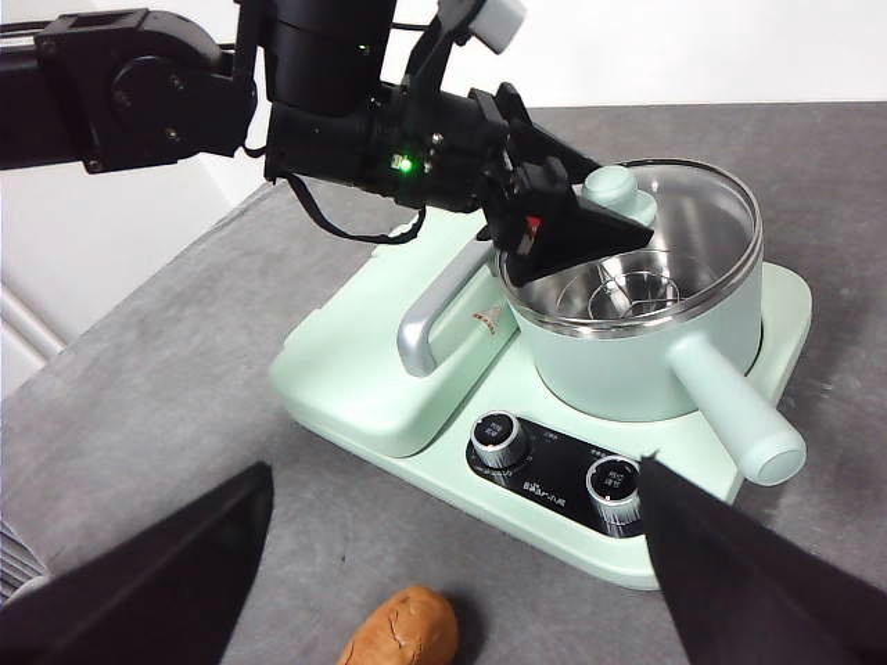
Along the gripper's pointing direction, the potato near column 410, row 629 lies ahead of the fingertips by 171 mm.
I need to move sideways to line up with the knob near column 496, row 435, and the move is 27 mm right.
Depth aside, aligning with the potato near column 410, row 629 needs a move of 26 mm left and 221 mm down.
The approach depth from the fingertips to the knob near column 496, row 435 is about 245 mm.
